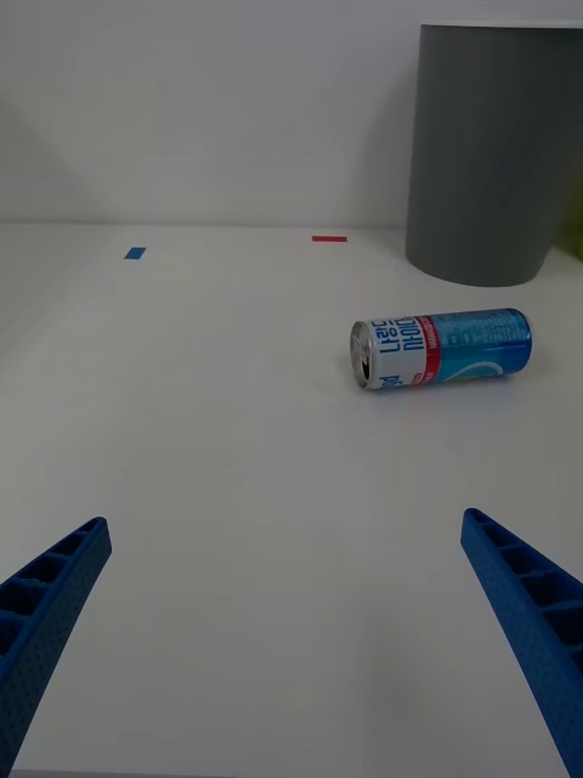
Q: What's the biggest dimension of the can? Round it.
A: Roughly 14 cm.
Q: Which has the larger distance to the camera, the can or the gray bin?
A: Looks like the gray bin.
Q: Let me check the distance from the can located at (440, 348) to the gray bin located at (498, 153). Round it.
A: Roughly 22 cm in a straight line.
